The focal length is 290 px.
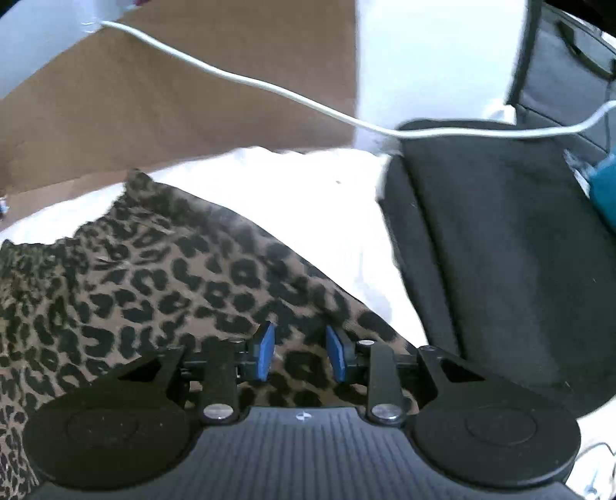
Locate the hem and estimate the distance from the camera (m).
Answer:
[373, 323], 0.153 m

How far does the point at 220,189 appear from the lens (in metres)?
0.254

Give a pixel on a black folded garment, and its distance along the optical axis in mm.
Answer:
[501, 269], 168 mm

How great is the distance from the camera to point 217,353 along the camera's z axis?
0.279 ft

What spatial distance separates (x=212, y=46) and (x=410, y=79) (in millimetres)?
202

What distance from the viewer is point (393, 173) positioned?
0.785ft

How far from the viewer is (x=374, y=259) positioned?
0.702 ft

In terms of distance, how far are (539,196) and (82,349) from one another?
1.342 feet

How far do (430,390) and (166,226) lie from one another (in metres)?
0.231

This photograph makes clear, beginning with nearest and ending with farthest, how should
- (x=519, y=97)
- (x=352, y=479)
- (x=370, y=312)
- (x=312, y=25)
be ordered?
(x=352, y=479) < (x=370, y=312) < (x=312, y=25) < (x=519, y=97)

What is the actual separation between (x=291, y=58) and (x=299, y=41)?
0.77 inches

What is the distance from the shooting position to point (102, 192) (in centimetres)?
29.0

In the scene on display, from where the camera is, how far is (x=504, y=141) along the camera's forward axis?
0.233m

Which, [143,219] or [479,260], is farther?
[143,219]

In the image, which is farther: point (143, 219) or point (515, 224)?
point (143, 219)

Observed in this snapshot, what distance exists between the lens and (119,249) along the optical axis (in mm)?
202

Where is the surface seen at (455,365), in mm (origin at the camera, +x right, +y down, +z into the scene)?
(45, 32, 77)

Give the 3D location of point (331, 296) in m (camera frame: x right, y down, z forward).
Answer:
(0.013, 0.020, 0.167)

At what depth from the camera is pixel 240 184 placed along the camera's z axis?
0.261 m
